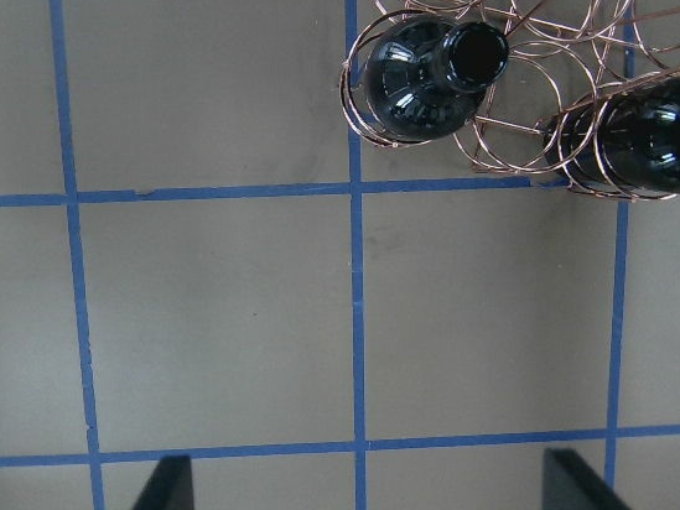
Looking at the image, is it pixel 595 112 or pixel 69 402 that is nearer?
pixel 595 112

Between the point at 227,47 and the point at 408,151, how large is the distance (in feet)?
0.573

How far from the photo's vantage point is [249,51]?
18.74 inches

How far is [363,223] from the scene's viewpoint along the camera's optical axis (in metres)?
0.505

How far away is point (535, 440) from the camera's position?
548 millimetres

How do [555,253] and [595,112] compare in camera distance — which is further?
[555,253]

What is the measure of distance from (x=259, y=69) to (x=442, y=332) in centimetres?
28.0

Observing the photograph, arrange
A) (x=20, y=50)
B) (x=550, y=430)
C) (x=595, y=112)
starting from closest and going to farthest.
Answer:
(x=595, y=112) → (x=20, y=50) → (x=550, y=430)

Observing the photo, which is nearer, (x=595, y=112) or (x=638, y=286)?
(x=595, y=112)

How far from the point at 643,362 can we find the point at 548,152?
0.222 metres

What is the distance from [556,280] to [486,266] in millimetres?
66

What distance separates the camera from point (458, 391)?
53.5cm

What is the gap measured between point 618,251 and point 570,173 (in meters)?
0.103

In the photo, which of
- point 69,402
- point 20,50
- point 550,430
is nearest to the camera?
point 20,50

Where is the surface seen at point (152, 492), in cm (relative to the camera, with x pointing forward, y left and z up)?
(12.4, 4.0, -5.1)

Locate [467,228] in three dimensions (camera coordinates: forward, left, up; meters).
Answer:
(0.512, -0.112, 0.024)

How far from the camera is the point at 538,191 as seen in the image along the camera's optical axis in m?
0.511

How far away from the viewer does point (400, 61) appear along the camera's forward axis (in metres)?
0.323

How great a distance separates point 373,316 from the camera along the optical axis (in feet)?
1.703

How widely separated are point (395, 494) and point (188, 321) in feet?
0.834

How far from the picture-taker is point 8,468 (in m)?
0.520

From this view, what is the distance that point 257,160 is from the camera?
49.1cm

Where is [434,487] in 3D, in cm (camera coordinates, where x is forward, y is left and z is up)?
(54.9, -8.9, -22.0)
